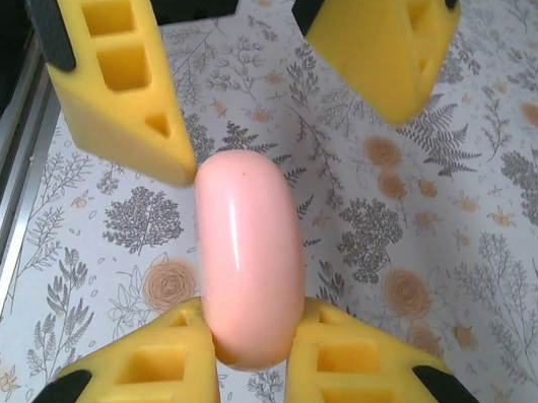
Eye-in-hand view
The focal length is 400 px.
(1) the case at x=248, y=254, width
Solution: roughly 2.0 cm
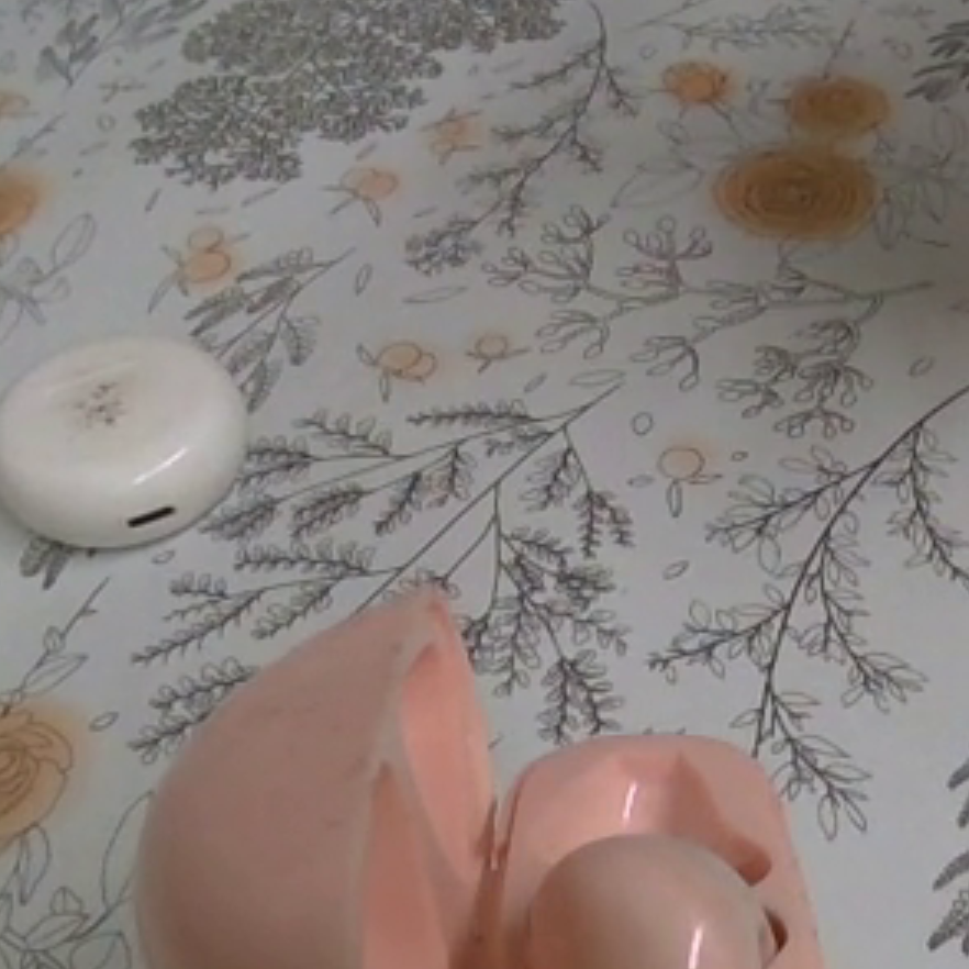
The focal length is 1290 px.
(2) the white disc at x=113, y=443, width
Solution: roughly 4.7 cm
